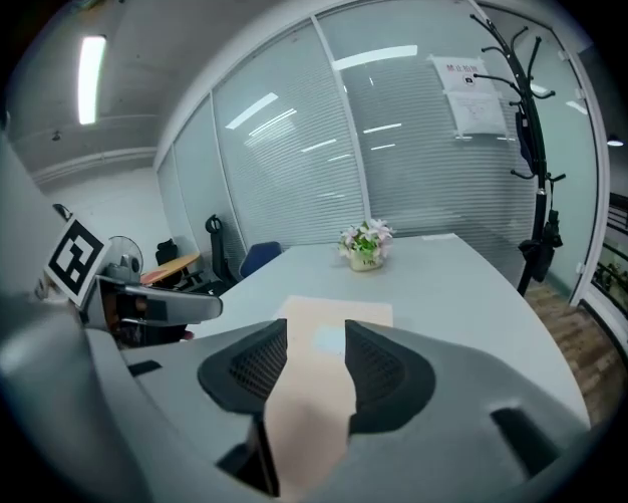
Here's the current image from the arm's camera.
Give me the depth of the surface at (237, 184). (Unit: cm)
108.6 centimeters from the camera.
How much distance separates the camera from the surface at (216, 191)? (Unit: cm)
That's 121.1 centimeters.
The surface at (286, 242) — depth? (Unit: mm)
That's 1096 millimeters.
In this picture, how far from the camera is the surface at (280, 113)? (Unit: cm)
About 74.0 centimeters from the camera.
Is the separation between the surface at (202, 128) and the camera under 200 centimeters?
Yes
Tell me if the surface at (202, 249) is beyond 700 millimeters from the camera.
Yes
